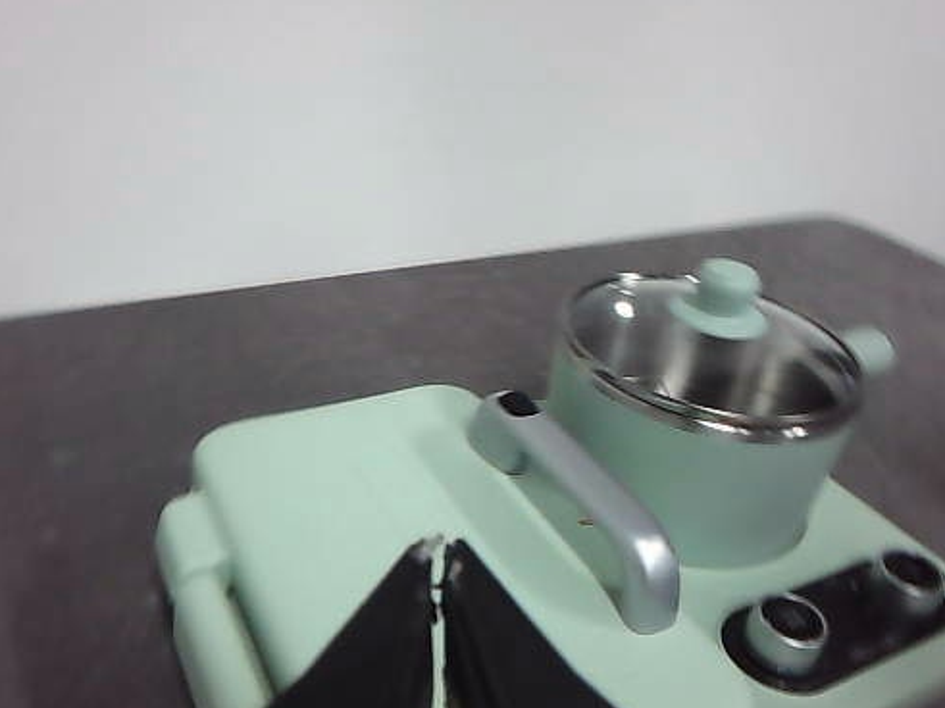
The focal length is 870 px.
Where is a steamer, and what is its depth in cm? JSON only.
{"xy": [711, 443], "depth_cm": 40.2}
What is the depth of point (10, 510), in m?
0.505
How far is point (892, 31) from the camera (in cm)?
104.0
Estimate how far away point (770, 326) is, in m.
0.503
